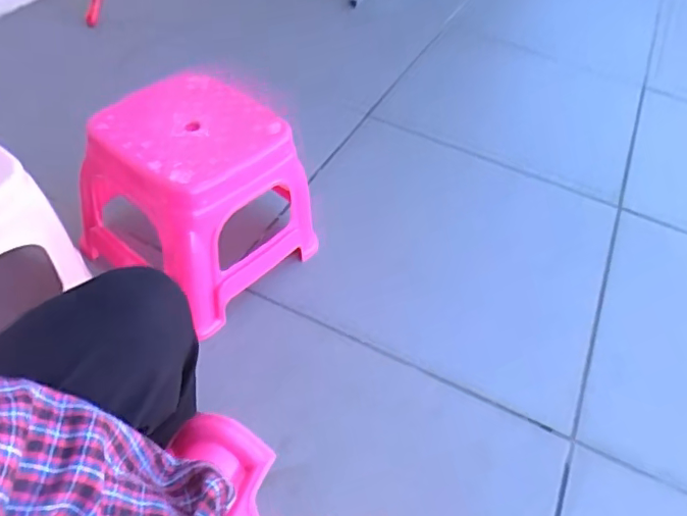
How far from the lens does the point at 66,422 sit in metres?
0.30

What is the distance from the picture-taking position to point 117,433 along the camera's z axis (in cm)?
31.6

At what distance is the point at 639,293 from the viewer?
1.02 meters

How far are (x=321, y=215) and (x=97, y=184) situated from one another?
440mm

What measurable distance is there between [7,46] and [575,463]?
1442mm

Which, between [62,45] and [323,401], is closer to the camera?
[323,401]

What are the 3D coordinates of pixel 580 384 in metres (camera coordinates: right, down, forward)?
(0.372, 0.199, 0.897)

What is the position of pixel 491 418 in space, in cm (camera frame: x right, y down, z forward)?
(20.4, 22.1, 78.6)

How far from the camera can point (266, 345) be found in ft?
2.82

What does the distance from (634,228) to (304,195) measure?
642 mm

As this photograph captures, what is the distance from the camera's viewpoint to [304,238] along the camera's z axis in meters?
0.95

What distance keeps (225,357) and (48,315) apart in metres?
0.52

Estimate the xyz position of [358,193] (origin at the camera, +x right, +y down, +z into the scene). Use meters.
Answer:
(0.030, -0.130, 1.144)

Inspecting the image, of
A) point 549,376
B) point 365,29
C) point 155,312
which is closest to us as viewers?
point 155,312

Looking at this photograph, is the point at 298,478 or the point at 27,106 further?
the point at 27,106

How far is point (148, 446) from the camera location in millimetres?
340

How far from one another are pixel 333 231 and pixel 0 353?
0.81 m

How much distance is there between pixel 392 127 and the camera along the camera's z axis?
3.928 feet

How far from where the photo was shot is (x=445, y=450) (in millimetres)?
765

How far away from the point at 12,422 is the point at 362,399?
1.902 ft

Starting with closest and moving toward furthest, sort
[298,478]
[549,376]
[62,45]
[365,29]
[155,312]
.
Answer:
1. [155,312]
2. [298,478]
3. [549,376]
4. [62,45]
5. [365,29]

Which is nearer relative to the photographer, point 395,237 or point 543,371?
point 543,371

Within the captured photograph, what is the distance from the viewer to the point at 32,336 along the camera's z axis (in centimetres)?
33.5
